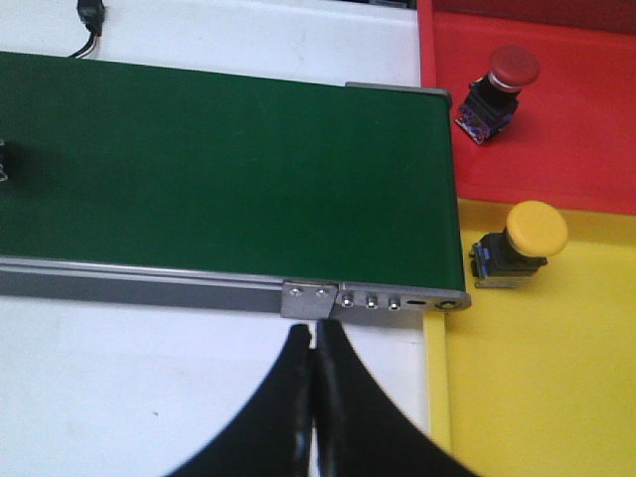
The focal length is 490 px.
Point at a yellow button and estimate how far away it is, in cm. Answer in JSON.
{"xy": [538, 229], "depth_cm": 30.5}
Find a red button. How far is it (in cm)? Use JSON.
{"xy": [513, 64], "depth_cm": 36.6}
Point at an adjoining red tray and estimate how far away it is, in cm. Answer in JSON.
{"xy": [563, 153], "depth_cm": 43.1}
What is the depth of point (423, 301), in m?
0.296
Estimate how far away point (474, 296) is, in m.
0.364
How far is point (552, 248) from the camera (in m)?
0.300
